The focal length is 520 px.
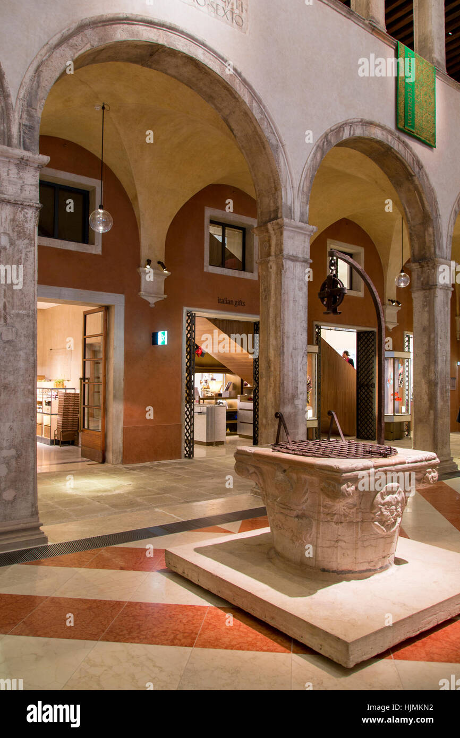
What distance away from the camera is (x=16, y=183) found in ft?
13.3

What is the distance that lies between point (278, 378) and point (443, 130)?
5.51 m

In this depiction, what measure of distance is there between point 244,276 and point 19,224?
22.4 feet

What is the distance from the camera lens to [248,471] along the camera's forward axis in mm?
3615

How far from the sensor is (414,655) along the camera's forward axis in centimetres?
263

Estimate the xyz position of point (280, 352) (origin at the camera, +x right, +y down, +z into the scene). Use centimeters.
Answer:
(57, -19, 582)

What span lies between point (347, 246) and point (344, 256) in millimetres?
8979

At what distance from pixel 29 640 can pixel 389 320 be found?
39.6 feet

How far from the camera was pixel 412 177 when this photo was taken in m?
7.78

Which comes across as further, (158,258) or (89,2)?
(158,258)

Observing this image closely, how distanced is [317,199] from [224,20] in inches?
217

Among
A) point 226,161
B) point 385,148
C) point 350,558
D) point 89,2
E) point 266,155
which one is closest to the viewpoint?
point 350,558

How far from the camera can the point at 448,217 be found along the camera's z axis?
8.34 m

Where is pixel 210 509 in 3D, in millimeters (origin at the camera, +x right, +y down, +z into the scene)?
(-213, 1501, 5547)

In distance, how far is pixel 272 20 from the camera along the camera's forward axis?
5941 millimetres

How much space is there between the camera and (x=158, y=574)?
367 cm

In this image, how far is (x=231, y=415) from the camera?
44.7 ft

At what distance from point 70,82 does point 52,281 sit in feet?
9.14

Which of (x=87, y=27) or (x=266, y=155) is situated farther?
(x=266, y=155)

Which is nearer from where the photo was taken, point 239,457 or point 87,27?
point 239,457

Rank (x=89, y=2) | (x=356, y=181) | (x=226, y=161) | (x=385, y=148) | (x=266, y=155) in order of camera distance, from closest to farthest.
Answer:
(x=89, y=2) < (x=266, y=155) < (x=385, y=148) < (x=226, y=161) < (x=356, y=181)

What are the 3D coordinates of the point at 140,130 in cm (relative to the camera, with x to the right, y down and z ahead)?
(-134, -358, 780)

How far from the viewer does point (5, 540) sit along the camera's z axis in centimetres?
395
